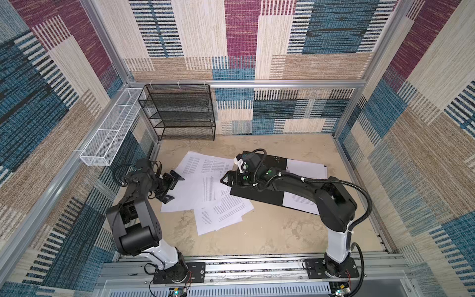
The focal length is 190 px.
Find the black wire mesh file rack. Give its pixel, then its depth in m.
(176, 111), 1.123 m
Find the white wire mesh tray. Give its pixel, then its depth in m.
(130, 102), 0.915 m
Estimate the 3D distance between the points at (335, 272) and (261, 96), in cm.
86.8
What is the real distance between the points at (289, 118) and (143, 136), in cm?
90.1
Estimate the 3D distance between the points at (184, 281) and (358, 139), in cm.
110.6
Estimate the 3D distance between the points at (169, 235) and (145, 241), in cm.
42.4
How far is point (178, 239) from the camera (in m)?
0.833
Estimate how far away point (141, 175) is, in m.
0.621
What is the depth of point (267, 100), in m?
1.080
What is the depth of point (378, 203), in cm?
91.0
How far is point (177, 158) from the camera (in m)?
1.143
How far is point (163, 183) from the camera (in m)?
0.778
